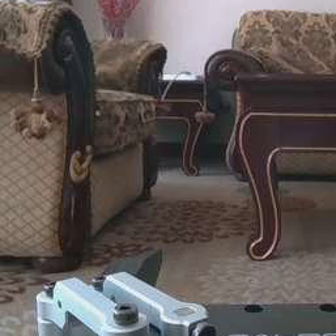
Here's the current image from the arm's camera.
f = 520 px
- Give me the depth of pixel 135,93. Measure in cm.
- 187.1 cm
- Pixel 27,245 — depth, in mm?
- 1331 mm
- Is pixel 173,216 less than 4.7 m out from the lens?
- yes
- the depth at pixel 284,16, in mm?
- 3043 mm
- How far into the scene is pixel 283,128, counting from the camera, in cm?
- 134.1 cm
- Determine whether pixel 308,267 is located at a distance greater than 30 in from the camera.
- yes
